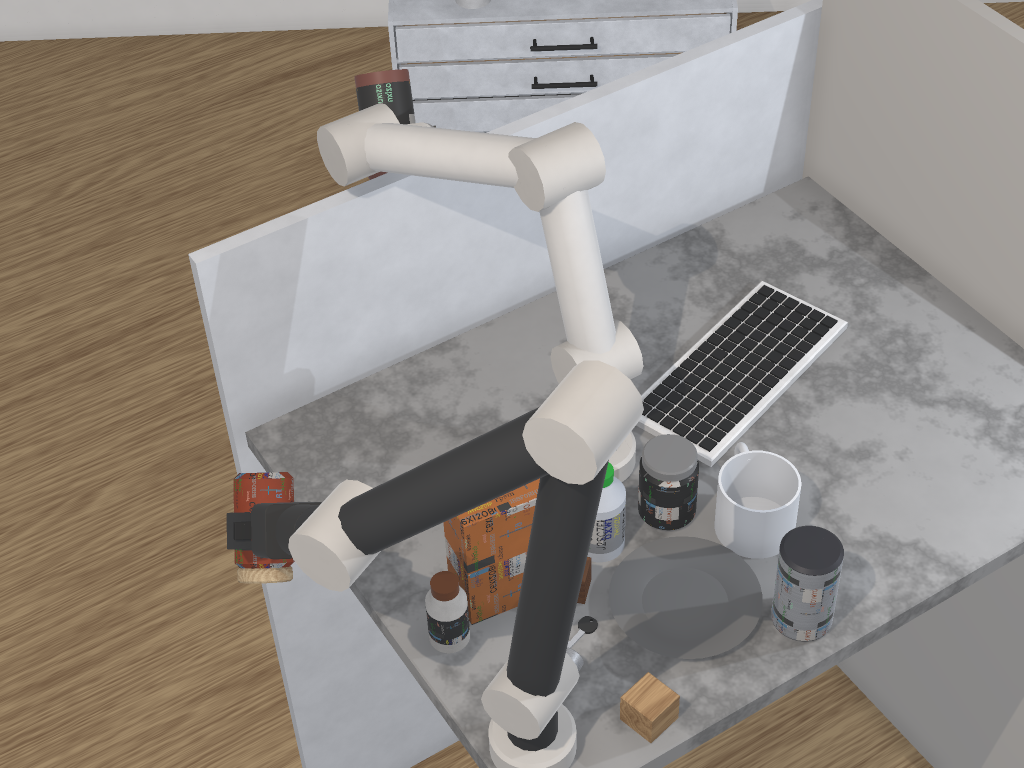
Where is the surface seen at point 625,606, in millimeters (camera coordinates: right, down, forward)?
(124, 242, 1834)

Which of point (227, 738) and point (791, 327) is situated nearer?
point (791, 327)

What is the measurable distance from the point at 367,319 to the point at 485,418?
19.1 centimetres

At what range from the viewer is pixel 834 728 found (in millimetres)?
2806

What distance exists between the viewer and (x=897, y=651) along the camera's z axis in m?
2.695

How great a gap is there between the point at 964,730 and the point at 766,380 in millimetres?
868

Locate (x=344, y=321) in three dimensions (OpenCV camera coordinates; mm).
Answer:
(-205, -76, 2057)

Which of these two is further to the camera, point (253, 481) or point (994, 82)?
point (994, 82)

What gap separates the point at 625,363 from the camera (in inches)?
73.07

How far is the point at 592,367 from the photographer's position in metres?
1.328

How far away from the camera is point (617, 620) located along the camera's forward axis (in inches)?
71.55

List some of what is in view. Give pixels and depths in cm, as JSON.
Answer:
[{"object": "jar", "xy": [668, 482], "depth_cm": 186.2}, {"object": "plate", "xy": [685, 597], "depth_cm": 184.9}]

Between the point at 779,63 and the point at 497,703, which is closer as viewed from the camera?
the point at 497,703

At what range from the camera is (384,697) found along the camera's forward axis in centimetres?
261.0

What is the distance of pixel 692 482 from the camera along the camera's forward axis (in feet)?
6.140

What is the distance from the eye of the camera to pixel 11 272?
3.687 m

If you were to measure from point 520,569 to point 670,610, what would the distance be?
17.3 centimetres

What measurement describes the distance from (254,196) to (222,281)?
197.9 cm
